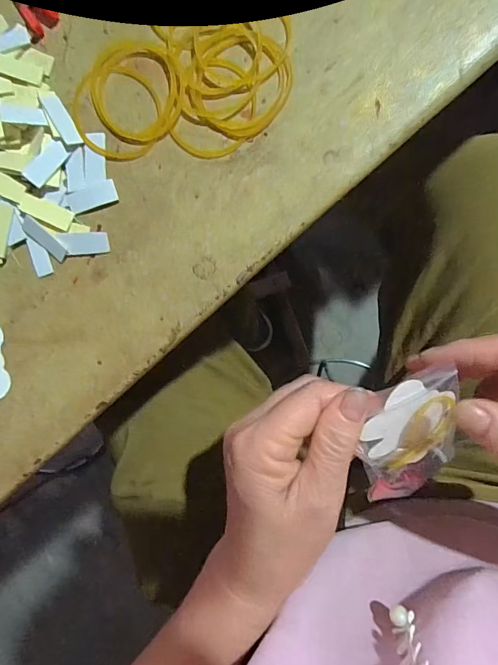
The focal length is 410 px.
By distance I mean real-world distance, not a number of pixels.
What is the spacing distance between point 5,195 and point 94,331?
8.7 cm

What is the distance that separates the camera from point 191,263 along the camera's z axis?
0.216m

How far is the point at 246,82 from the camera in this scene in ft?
0.682

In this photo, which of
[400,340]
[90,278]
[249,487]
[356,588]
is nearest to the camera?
[249,487]

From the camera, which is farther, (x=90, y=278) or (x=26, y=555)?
(x=26, y=555)

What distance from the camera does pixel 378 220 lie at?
912 mm

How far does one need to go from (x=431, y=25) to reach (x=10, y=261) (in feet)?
0.816

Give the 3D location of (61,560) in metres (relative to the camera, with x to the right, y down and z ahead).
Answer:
(-0.503, 0.613, 1.095)

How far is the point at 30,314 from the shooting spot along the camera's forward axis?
231 mm

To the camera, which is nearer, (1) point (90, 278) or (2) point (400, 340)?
(1) point (90, 278)

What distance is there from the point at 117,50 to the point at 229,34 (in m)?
0.060

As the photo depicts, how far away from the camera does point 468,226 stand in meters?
0.327

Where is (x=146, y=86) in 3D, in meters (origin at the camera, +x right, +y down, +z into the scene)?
(-0.054, -0.130, 0.215)

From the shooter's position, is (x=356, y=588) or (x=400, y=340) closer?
(x=356, y=588)

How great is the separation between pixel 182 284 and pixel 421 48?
6.44 inches

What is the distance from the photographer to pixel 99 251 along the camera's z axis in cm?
22.2

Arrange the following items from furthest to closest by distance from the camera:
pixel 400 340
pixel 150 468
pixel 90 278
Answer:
pixel 400 340 > pixel 150 468 > pixel 90 278

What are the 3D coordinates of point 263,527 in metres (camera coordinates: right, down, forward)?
(0.007, 0.094, 0.197)

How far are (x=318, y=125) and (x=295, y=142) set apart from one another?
0.045 ft

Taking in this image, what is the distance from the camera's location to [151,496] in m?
0.334

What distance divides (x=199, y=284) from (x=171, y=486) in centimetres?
19.0

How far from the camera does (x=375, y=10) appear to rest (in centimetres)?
19.8

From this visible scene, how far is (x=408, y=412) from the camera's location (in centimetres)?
21.3
